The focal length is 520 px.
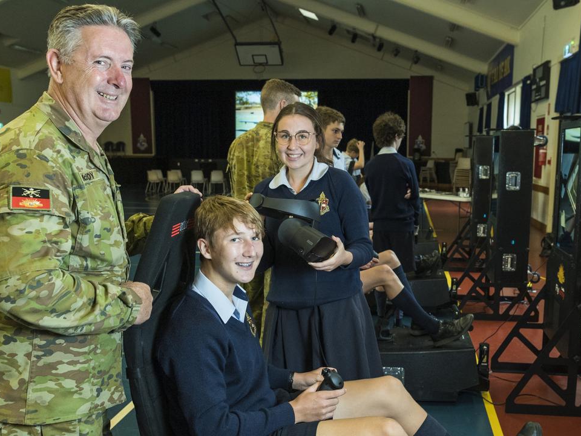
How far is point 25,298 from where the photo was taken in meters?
1.03

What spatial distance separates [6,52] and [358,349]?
16.1m

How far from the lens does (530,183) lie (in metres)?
3.90

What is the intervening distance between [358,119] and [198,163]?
241 inches

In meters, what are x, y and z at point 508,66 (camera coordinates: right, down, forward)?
(4.85, -3.36, 11.46)

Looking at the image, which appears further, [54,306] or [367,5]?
[367,5]

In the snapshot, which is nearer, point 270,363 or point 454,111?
point 270,363

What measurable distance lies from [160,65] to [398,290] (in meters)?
18.7

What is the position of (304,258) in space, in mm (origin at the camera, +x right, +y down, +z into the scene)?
(44, 129, 1684)

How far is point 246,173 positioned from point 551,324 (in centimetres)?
195

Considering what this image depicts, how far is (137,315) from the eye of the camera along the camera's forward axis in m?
1.17

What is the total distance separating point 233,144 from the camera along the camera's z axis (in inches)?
115

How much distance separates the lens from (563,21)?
24.7 feet

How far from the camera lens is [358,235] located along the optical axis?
6.46 ft

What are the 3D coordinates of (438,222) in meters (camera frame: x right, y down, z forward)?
(2.75, 0.08, 9.61)

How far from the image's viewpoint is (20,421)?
3.78 feet

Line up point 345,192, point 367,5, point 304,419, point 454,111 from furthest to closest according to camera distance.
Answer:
1. point 454,111
2. point 367,5
3. point 345,192
4. point 304,419

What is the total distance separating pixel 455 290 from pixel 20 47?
14.5 metres

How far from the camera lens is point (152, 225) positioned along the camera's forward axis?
1267 mm

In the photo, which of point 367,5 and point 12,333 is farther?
point 367,5

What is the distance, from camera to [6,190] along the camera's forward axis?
1.05 m

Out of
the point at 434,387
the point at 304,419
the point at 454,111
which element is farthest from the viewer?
the point at 454,111

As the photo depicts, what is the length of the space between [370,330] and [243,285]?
923 mm
